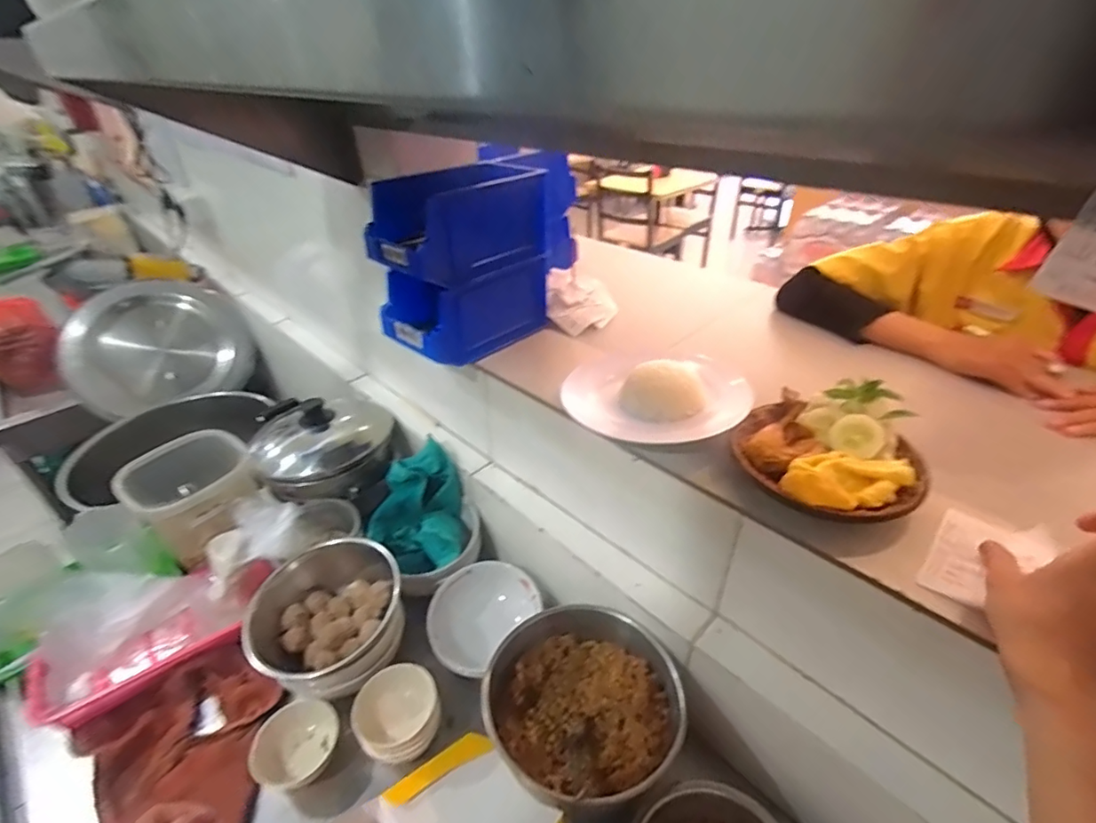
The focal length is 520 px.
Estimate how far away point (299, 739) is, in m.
0.62
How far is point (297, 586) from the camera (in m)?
0.67
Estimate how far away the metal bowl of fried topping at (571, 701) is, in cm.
61.2
